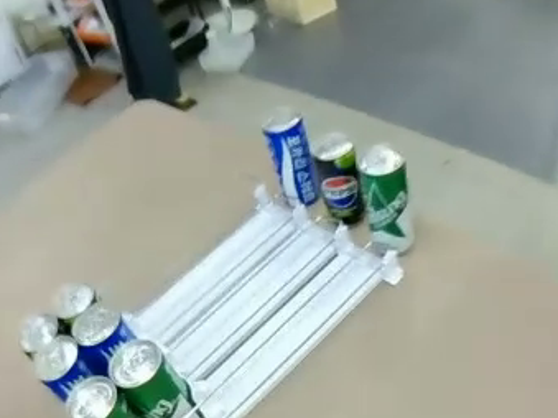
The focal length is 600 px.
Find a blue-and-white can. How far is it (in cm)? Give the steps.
Pixel: (99, 331)
Edges: (80, 355), (123, 318)
Span in the image = √((123 - 80)² + (355 - 318)²) = 57 px
True span ≈ 5.6 cm
Depth = focal length · true span / span in the image = 600 · 5.6 / 57 = 58.9 cm
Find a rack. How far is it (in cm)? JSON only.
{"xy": [252, 308], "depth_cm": 71.2}
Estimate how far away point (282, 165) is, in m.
0.754
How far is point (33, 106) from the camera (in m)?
3.108
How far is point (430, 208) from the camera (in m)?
1.968
